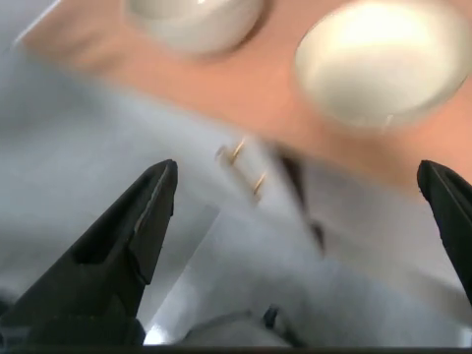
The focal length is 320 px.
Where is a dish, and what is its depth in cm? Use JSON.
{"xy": [385, 59], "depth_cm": 30.5}
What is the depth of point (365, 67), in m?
0.308
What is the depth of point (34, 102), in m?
0.524
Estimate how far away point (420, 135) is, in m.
0.263
